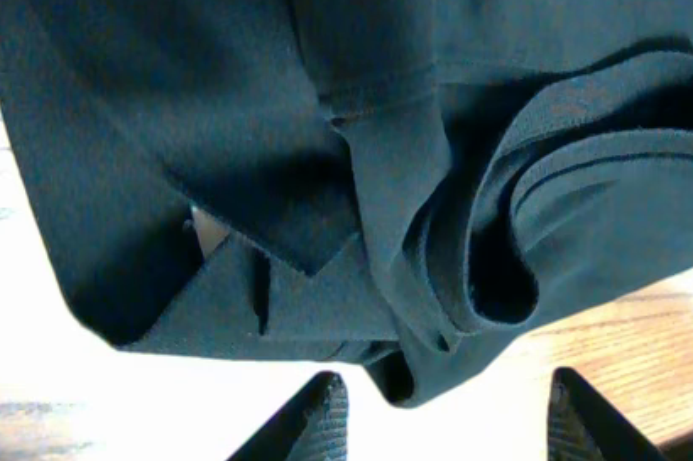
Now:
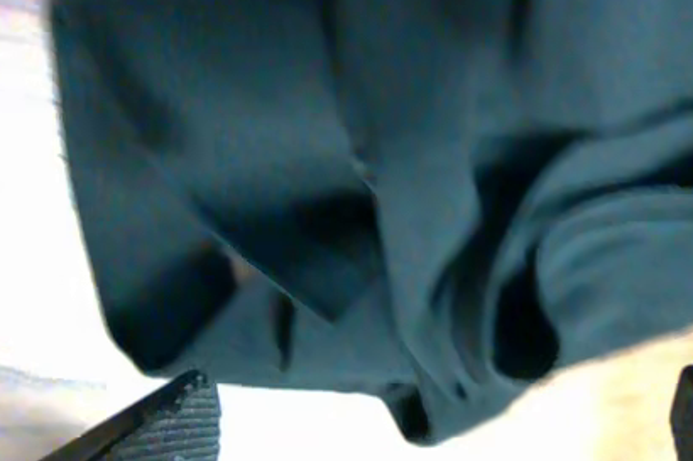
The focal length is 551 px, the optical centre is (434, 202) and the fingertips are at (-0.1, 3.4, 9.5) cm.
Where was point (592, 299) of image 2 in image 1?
[564, 250]
